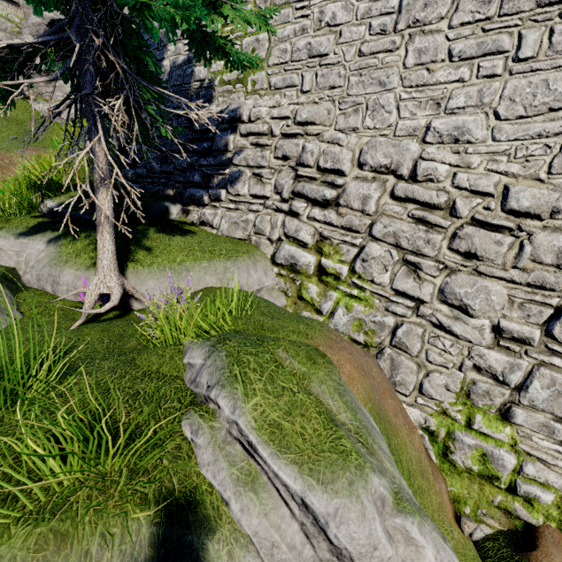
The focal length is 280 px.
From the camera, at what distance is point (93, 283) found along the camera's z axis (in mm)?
4160

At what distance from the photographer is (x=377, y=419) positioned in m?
3.11

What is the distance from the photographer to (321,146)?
17.7ft

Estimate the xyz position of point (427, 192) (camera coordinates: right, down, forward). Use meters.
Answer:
(2.28, -1.38, 4.40)

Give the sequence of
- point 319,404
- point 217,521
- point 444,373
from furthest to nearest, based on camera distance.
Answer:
point 444,373
point 319,404
point 217,521

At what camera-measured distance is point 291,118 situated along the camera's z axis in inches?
226

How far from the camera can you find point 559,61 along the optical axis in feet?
12.2

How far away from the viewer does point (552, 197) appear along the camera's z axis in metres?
3.82

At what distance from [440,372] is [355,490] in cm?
345

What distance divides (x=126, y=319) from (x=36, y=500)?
319 cm

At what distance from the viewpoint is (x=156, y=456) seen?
179 centimetres

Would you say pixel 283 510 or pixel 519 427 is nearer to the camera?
pixel 283 510

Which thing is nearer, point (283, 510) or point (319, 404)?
point (283, 510)

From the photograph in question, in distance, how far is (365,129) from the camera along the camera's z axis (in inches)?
206

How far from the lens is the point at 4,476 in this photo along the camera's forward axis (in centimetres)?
165

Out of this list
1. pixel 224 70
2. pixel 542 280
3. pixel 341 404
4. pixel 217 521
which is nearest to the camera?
pixel 217 521

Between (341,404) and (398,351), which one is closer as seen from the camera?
(341,404)

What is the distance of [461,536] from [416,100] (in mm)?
6431

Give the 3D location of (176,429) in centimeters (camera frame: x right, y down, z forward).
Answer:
(-77, 110, 209)

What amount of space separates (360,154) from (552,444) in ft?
16.8

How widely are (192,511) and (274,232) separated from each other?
15.8 feet

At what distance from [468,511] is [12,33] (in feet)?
79.0

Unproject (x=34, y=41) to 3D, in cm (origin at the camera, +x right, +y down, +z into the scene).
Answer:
(-256, -250, 294)
